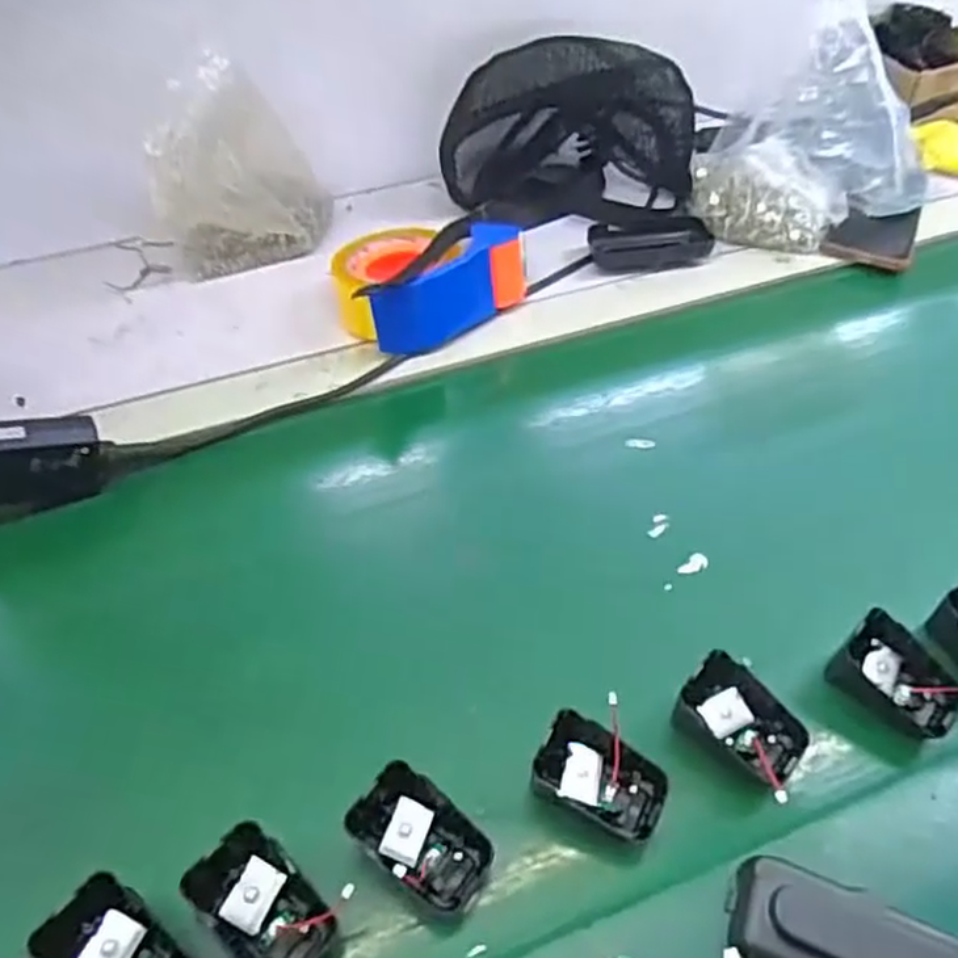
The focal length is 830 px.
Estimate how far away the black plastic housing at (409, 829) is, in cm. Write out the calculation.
Endpoints: (369, 789), (478, 893)
Physical span ~ 7.4 cm
Apparent span = sqrt((478 - 369)**2 + (893 - 789)**2) = 151 px
Distance = focal length * physical span / apparent span = 830 * 7.4 / 151 = 40.7 cm
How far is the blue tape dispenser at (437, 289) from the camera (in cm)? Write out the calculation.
Endpoints: (373, 331), (523, 245)
Physical span ~ 14.2 cm
Apparent span = sqrt((523 - 373)**2 + (331 - 245)**2) = 173 px
Distance = focal length * physical span / apparent span = 830 * 14.2 / 173 = 68.1 cm
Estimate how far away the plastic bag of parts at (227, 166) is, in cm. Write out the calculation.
Endpoints: (199, 64), (315, 249)
Physical span ~ 18.8 cm
Apparent span = sqrt((315 - 199)**2 + (249 - 64)**2) = 218 px
Distance = focal length * physical span / apparent span = 830 * 18.8 / 218 = 71.6 cm
